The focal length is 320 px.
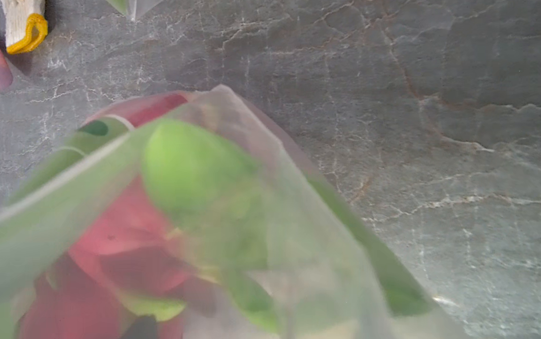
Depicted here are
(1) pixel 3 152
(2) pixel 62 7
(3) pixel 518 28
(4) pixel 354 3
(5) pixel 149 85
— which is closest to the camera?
(3) pixel 518 28

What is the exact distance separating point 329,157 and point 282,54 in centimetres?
7.2

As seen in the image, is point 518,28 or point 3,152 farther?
point 3,152

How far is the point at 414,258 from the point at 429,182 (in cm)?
4.0

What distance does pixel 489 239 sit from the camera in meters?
0.170

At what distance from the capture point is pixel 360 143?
193 millimetres

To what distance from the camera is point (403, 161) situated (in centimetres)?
18.4

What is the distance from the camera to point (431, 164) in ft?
0.585

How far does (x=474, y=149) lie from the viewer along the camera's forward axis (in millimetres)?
170

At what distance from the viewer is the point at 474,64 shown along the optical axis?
0.548 ft

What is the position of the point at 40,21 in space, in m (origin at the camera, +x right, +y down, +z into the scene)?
(-0.227, -0.136, 0.294)

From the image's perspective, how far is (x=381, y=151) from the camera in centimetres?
18.8

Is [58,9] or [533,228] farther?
[58,9]

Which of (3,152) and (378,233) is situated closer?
(378,233)

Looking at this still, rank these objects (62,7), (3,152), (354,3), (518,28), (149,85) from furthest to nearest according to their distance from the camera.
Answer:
(3,152) > (62,7) > (149,85) > (354,3) > (518,28)

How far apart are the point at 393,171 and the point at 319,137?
4.7 centimetres

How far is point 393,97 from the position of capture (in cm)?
18.4

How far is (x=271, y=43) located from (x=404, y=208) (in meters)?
0.128

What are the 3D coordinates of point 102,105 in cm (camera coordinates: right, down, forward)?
(-15.8, -5.6, 28.6)

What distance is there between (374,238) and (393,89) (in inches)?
3.19

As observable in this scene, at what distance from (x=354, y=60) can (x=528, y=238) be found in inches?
4.83

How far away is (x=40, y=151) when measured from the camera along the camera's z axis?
1.083ft

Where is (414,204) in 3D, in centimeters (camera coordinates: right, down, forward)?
(8.0, 1.8, 18.3)
